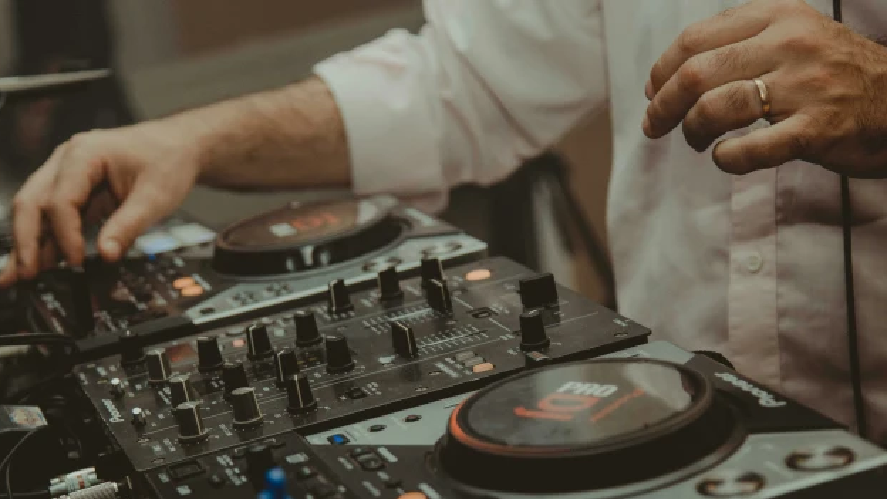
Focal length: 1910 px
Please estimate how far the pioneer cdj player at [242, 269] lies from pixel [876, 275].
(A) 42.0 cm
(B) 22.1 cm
A
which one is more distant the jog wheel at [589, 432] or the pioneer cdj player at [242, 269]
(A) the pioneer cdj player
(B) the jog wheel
A
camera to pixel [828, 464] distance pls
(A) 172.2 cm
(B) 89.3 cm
B
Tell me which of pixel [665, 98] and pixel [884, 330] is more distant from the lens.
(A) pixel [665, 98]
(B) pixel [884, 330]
B
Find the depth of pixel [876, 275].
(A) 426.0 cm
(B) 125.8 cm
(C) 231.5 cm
B
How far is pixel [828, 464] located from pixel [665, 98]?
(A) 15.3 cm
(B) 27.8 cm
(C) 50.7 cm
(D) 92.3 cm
B
